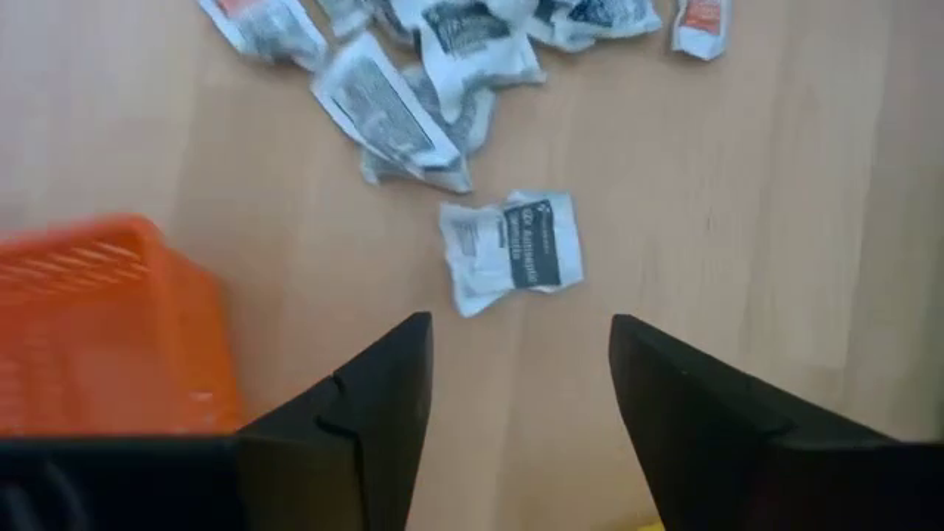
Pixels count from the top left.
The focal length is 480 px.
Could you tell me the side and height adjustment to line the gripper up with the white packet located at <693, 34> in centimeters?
right: 8.0 cm, up: 7.6 cm
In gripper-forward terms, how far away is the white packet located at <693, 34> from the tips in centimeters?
approx. 12.1 cm
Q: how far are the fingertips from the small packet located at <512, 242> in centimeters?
approx. 8.5 cm
